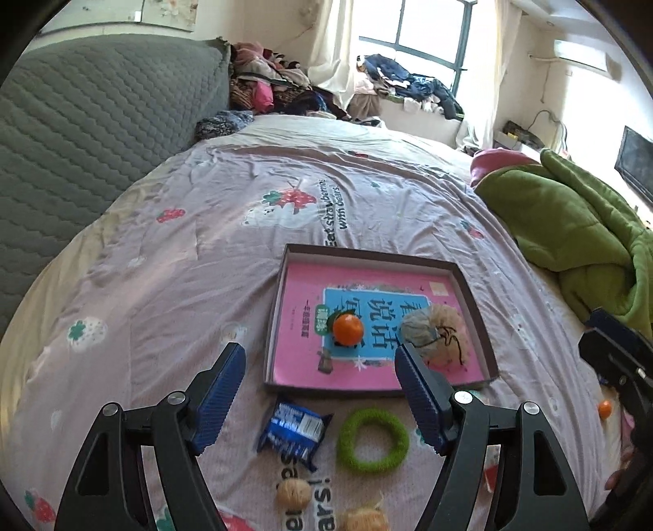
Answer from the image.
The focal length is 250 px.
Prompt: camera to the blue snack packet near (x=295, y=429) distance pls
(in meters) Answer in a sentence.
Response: Along the camera's viewing axis, the blue snack packet near (x=295, y=429) is 0.214 metres out.

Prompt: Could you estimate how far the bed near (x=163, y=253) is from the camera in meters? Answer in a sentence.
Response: The camera sees the bed near (x=163, y=253) at a depth of 0.376 metres.

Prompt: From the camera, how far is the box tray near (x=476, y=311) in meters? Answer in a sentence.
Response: Measured from the camera, the box tray near (x=476, y=311) is 0.341 metres away.

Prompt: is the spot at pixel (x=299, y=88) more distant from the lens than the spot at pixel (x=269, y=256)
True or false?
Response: True

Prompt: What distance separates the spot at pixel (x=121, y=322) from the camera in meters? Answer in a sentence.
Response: The distance between the camera and the spot at pixel (x=121, y=322) comes out to 0.271 metres.

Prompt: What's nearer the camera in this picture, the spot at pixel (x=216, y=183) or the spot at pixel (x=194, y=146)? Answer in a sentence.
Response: Comparing the spot at pixel (x=216, y=183) with the spot at pixel (x=194, y=146), the nearer to the camera is the spot at pixel (x=216, y=183).

